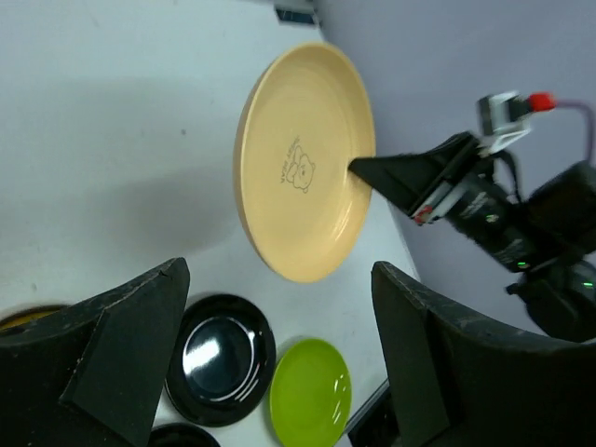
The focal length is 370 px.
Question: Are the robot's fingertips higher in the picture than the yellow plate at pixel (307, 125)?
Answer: No.

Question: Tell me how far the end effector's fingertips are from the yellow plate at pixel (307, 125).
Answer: About 201 mm from the yellow plate at pixel (307, 125).

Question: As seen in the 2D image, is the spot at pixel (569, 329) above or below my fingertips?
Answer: In the 2D image, the spot at pixel (569, 329) is below the fingertips.

